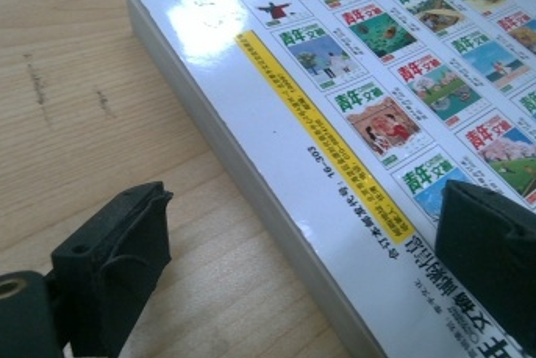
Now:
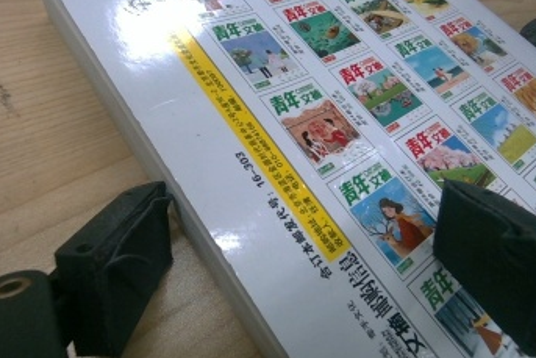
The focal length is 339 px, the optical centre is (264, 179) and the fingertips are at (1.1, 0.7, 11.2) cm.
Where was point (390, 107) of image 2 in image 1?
[449, 102]
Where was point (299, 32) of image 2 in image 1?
[358, 34]
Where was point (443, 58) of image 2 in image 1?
[501, 52]
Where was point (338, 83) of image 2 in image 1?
[397, 81]
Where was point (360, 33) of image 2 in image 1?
[416, 32]
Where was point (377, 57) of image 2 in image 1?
[434, 54]
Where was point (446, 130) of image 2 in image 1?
[506, 122]
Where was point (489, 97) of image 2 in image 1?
out of view
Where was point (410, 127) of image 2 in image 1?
[469, 121]
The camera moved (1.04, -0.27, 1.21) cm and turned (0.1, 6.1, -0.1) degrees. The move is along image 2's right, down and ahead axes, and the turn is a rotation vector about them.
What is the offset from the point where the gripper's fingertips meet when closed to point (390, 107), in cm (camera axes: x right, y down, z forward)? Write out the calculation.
Same point in image 1: (449, 102)
Lens distortion: small
With the camera's turn undone = (449, 102) rotated by (-0.1, -6.1, 0.1) degrees = (405, 107)
Disparity in x = 405 - 390 = 15 px
Pixels from centre = 405 - 264 = 141 px
Depth = (focal length * move right - pixels from centre * move ahead) / disparity = (339 * 1.04 - 141 * 1.21) / 15 = (352.56 - 170.61) / 15 = 181.95 / 15 = 12.1 cm
Right of the camera = (x - centre x) * depth / focal length = (390 - 264) * 12.1 / 339 = 4.5 cm
Down from the camera = (y - centre y) * depth / focal length = (107 - 179) * 12.1 / 339 = -2.6 cm
From the fingertips = (right, down, depth) - fingertips = (4.5, -2.6, 12.1) - (1.1, 0.7, 11.2) = (3.4, -3.3, 0.9) cm
If I closed now, would that point be between the fingertips? no
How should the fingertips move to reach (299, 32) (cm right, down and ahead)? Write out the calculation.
Same point in image 1: (358, 34)
Lens distortion: small
With the camera's turn undone = (358, 34) rotated by (-0.1, -6.1, 0.1) degrees = (320, 38)
Disparity in x = 320 - 299 = 21 px
Pixels from centre = 320 - 264 = 56 px
Depth = (focal length * move right - pixels from centre * move ahead) / disparity = (339 * 1.04 - 56 * 1.21) / 21 = (352.56 - 67.76) / 21 = 284.8 / 21 = 13.6 cm
Right of the camera = (x - centre x) * depth / focal length = (299 - 264) * 13.6 / 339 = 1.4 cm
Down from the camera = (y - centre y) * depth / focal length = (32 - 179) * 13.6 / 339 = -5.9 cm
From the fingertips = (right, down, depth) - fingertips = (1.4, -5.9, 13.6) - (1.1, 0.7, 11.2) = (0.3, -6.6, 2.4) cm
If I closed now, would that point be between the fingertips? no
